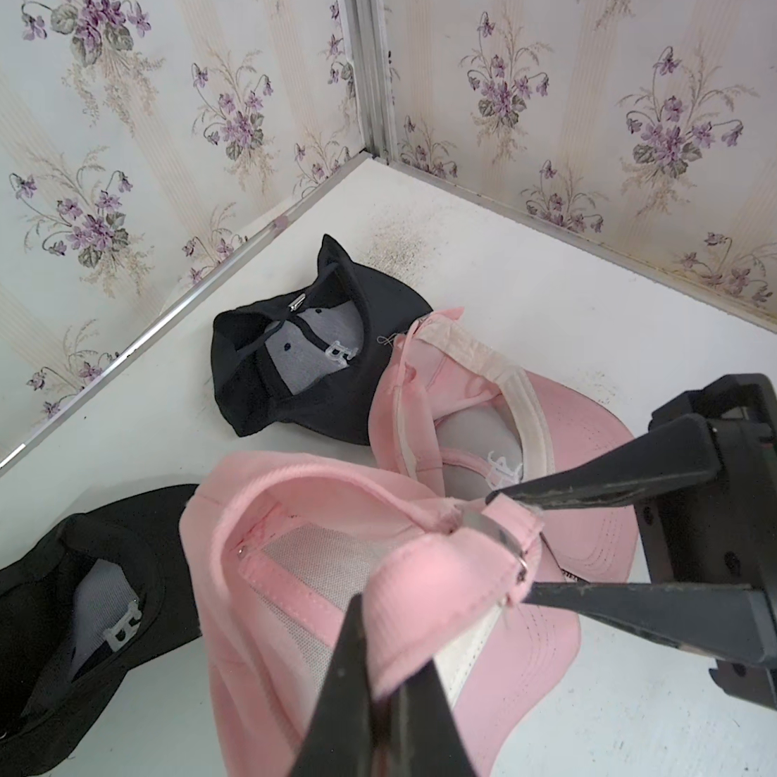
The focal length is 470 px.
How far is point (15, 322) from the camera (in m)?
0.508
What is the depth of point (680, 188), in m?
0.553
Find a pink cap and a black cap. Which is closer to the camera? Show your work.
Pink cap: pixel (474, 426), depth ≈ 46.5 cm
Black cap: pixel (301, 356), depth ≈ 52.7 cm
Comparison: 46.5 < 52.7
Closer to the camera: pink cap
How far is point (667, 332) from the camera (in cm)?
51.9
